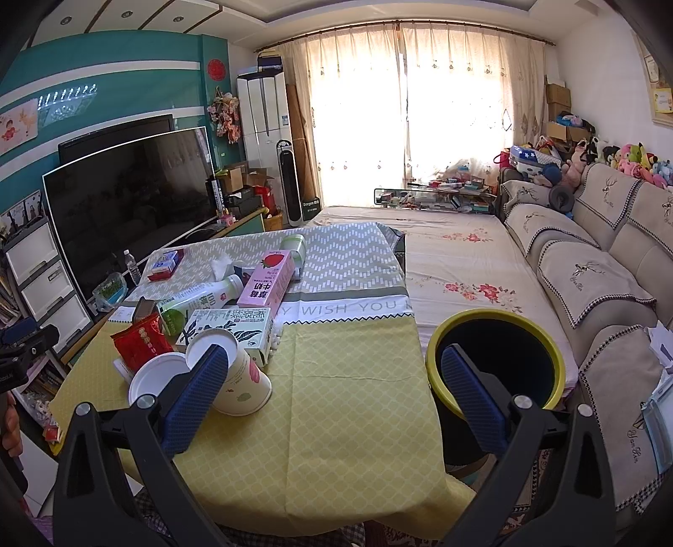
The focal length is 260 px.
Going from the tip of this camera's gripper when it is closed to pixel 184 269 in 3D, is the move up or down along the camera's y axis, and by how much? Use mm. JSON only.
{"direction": "up", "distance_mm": 51}

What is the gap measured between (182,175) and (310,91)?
1.774 meters

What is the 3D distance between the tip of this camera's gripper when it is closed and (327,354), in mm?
189

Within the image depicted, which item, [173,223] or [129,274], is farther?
[173,223]

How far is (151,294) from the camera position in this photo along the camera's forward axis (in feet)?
1.538

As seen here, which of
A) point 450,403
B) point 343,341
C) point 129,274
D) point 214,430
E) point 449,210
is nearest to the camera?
point 214,430

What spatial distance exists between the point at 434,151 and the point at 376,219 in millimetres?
1089

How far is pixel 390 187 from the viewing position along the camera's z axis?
2.759 meters

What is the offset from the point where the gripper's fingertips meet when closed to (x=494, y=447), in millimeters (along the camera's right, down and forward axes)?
(47, 15, -76)

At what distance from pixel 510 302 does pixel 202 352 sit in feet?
4.387

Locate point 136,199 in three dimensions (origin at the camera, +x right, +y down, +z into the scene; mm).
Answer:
(-1383, -534, 1367)

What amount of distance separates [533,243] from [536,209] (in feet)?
1.271

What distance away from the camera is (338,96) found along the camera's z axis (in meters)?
2.397

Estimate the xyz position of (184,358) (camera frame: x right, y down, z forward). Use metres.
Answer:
(-0.169, 0.094, 0.246)

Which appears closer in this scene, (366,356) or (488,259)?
(366,356)

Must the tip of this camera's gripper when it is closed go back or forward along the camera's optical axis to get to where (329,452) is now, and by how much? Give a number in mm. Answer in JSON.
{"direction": "forward", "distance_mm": 71}

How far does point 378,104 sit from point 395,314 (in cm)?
276.5

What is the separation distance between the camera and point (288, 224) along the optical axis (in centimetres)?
269.4

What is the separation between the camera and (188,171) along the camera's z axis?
175.7 centimetres

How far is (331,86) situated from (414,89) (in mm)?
920

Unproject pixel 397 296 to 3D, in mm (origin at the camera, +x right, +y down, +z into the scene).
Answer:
(98, 32, 394)

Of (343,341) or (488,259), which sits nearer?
(343,341)

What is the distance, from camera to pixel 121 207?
1.255 metres

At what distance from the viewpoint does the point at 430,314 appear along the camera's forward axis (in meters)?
1.094

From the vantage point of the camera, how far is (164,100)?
58.90 inches

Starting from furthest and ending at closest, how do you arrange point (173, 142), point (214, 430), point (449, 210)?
point (449, 210) → point (173, 142) → point (214, 430)

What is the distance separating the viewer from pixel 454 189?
7.530 ft
